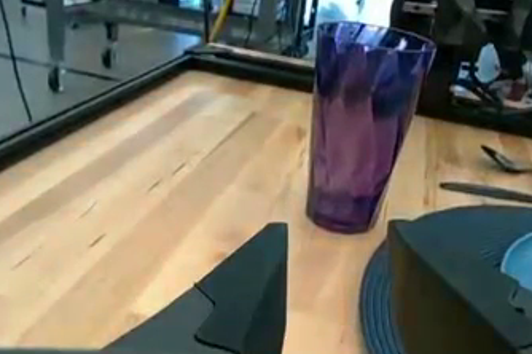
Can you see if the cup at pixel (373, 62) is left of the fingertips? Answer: No.
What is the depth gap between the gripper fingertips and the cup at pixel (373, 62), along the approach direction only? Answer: 10.5 in.
